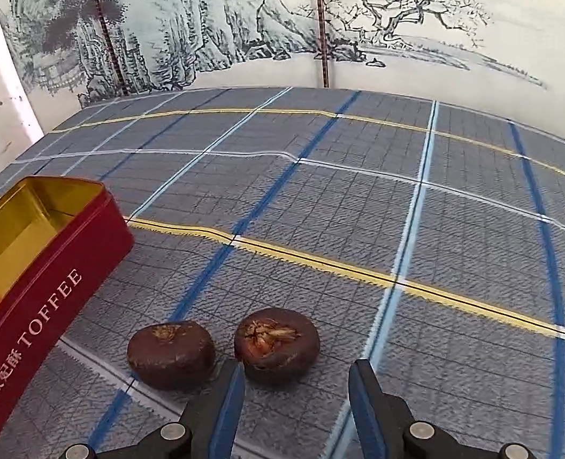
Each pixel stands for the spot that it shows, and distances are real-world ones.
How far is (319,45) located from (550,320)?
0.545 m

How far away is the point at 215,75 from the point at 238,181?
18.30 inches

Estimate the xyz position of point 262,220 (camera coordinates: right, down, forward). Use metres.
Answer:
(-0.013, -0.006, 0.222)

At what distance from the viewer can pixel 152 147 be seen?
0.356 metres

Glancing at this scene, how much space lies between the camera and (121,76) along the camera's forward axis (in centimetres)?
67.5

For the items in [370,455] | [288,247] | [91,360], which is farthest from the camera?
[288,247]

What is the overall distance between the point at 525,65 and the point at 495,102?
0.291 feet

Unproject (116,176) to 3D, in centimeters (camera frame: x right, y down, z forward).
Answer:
(-17.5, -6.2, 31.7)

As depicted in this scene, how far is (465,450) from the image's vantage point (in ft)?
0.197

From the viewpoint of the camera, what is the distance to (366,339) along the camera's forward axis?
147 mm

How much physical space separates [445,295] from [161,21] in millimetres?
710

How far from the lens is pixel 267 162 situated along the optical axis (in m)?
0.283

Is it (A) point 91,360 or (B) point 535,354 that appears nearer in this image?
(B) point 535,354

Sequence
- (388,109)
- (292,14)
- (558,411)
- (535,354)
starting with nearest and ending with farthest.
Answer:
(558,411) → (535,354) → (388,109) → (292,14)

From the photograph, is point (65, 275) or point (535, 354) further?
point (65, 275)

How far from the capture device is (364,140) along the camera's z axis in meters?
0.300

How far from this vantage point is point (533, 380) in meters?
0.113

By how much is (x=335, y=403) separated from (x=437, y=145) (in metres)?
0.258

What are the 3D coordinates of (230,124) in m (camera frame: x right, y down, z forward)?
(-0.060, -0.123, 0.366)

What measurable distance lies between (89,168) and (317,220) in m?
0.305

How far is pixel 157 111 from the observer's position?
469mm

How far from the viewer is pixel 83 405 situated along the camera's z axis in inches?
5.11

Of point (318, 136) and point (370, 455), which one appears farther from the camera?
point (318, 136)
